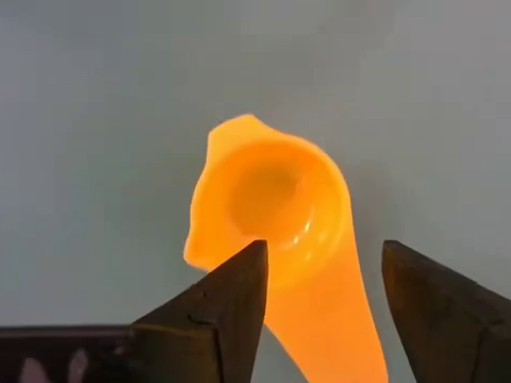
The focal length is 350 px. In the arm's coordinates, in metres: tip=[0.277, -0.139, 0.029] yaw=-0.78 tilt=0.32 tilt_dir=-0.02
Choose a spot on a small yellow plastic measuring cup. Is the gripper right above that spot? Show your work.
Small yellow plastic measuring cup: at (272, 190)
Spot straight below the gripper: (317, 246)
Error right in the image ≈ -0.014 m
Error up in the image ≈ 0.018 m
Image right, in the arm's axes = (cos(yaw), sin(yaw)) = (cos(-0.78), sin(-0.78)) = (0.711, -0.703)
Image up, in the arm's axes = (-sin(yaw), cos(yaw)) = (0.703, 0.711)
Move = error right * image right + error up * image up = -0.014 * (0.711, -0.703) + 0.018 * (0.703, 0.711) = (0.003, 0.023) m
Target = tip + move = (0.277, -0.139) + (0.003, 0.023) = (0.280, -0.116) m
Length of the move = sqrt(0.003^2 + 0.023^2) = 0.023 m
Lined up (within 0.02 m)? 0.023 >= 0.02, so no
